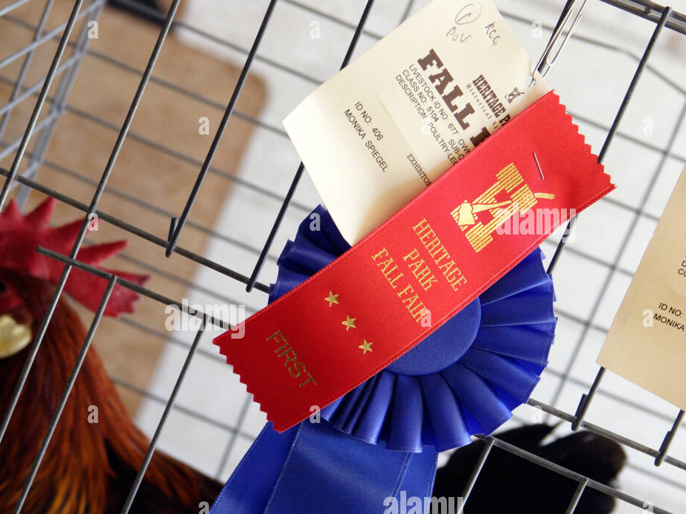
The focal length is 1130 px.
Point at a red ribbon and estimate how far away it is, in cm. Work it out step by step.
Location: (417, 265)
Edge pixels: (249, 392), (584, 140)
Size in pixels = sqrt((584 - 249)^2 + (392 - 140)^2) = 419 px
Physical size ≈ 13.6 cm
Distance from the camera = focal length * physical size / size in pixels = 1130 * 13.6 / 419 = 36.7 cm
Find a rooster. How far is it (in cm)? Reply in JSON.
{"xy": [63, 471], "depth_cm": 57.4}
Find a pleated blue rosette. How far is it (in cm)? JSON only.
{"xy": [351, 476], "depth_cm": 39.6}
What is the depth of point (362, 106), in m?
0.36
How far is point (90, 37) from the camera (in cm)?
73.6
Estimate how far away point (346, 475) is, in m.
0.40
